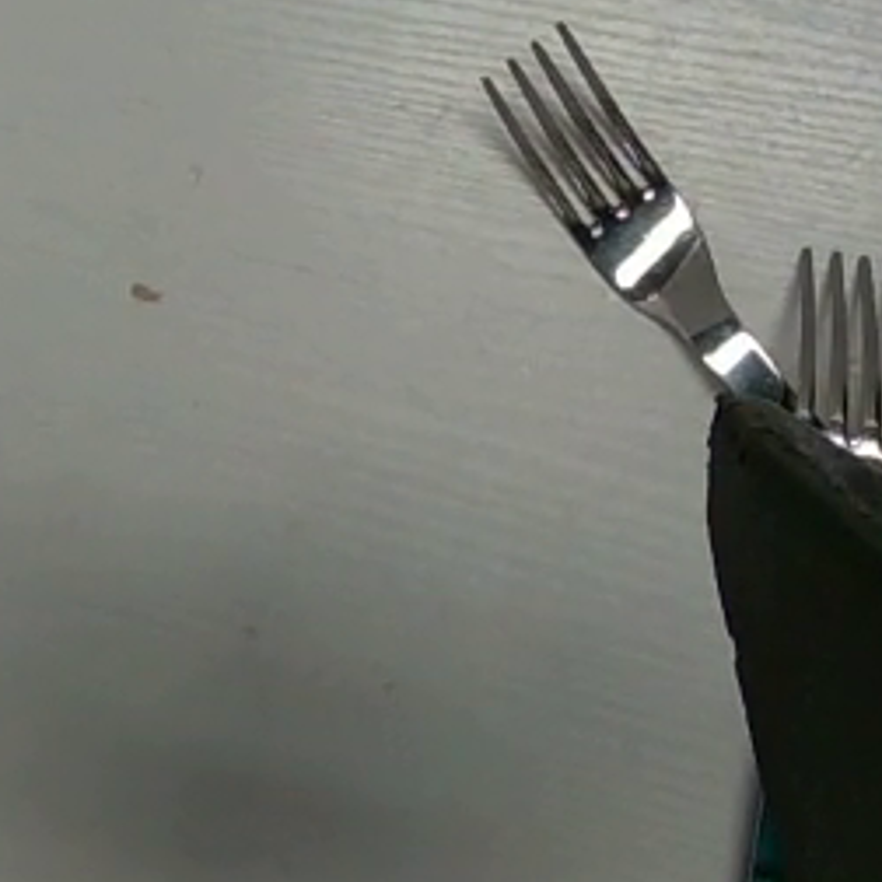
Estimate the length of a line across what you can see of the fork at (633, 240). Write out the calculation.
True size: about 2.5 cm
Edge pixels: (593, 267), (689, 203)
Size in the image = sqrt((689 - 593)^2 + (267 - 203)^2) = 115 px
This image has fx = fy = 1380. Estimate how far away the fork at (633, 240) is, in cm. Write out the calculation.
Distance from the camera = focal length * true size / size in the image = 1380 * 2.5 / 115 = 30.0 cm
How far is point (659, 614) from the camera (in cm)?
30.2
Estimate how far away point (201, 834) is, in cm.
30.9
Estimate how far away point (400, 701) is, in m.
0.306
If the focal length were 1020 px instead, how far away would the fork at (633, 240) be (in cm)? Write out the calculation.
Distance from the camera = focal length * true size / size in the image = 1020 * 2.5 / 115 = 22.2 cm
